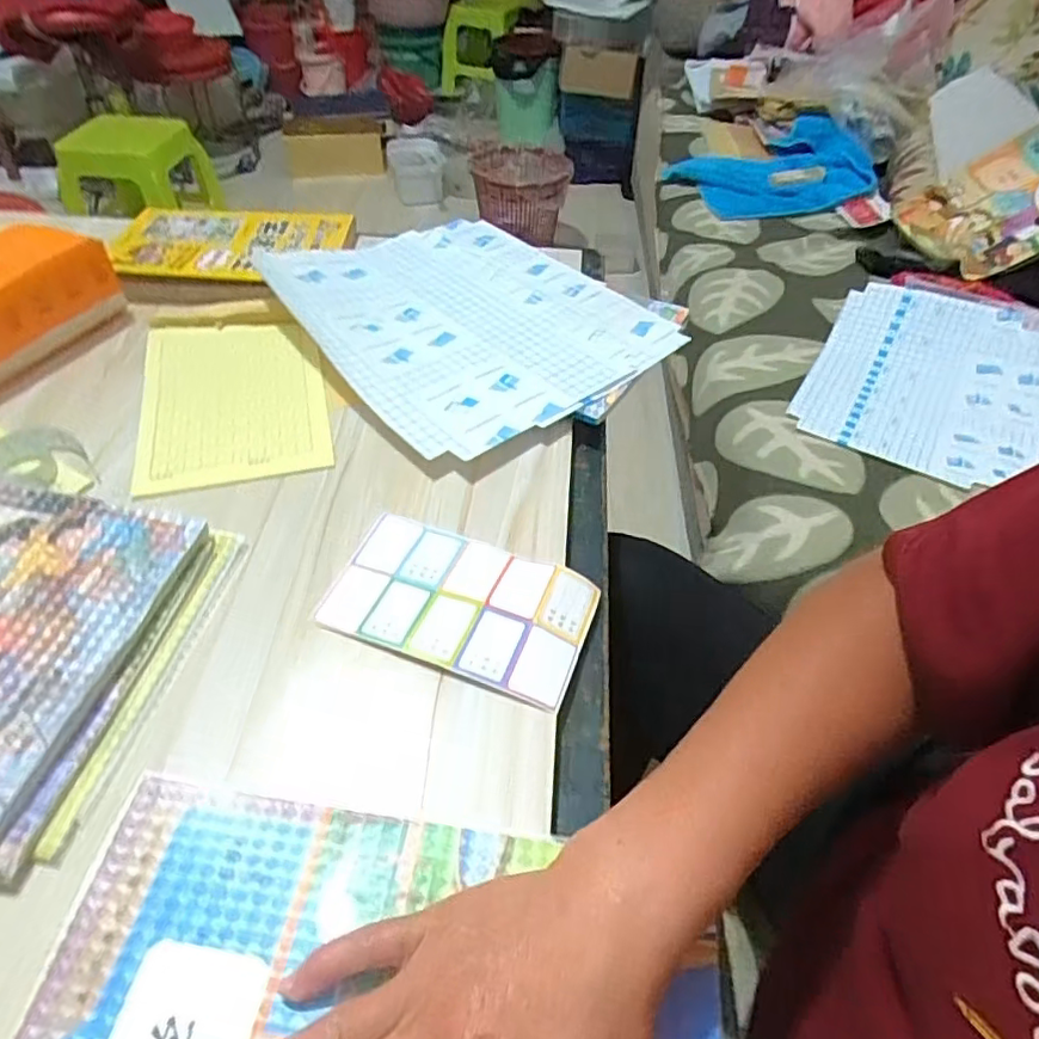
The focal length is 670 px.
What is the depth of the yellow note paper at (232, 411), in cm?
51.2
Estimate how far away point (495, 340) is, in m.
0.55
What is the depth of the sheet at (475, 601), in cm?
39.1
